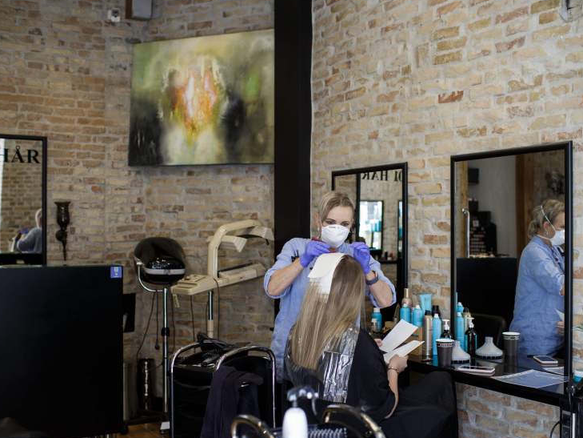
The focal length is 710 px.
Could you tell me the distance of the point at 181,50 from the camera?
5782 mm

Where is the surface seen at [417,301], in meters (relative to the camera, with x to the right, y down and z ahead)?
(0.73, 0.48, 4.11)

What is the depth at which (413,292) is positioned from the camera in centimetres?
417

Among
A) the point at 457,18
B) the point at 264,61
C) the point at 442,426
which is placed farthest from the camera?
the point at 264,61

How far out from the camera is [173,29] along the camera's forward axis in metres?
5.97

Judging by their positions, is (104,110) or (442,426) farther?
(104,110)

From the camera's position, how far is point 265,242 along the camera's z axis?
5.49 m

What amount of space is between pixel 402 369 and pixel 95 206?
3.53 metres

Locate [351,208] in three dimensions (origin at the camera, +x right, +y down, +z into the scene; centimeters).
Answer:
(32, -5, 376)

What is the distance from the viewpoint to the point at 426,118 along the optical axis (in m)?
4.04

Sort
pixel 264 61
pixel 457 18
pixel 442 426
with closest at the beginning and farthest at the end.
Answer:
pixel 442 426 < pixel 457 18 < pixel 264 61

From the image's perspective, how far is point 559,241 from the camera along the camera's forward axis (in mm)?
3253

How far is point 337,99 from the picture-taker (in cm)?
480

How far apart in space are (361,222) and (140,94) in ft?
8.12

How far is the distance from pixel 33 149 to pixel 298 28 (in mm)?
2357

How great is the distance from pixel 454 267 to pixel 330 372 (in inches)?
49.2

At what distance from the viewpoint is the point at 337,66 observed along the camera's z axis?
4803mm

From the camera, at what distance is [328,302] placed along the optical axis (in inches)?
116

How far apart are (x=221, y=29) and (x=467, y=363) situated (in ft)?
11.4

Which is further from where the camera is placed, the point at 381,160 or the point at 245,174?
the point at 245,174

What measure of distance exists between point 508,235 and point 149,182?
11.2ft

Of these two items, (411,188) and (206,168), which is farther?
(206,168)

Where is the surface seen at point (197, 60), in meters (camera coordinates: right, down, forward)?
(-0.75, -1.25, 5.71)
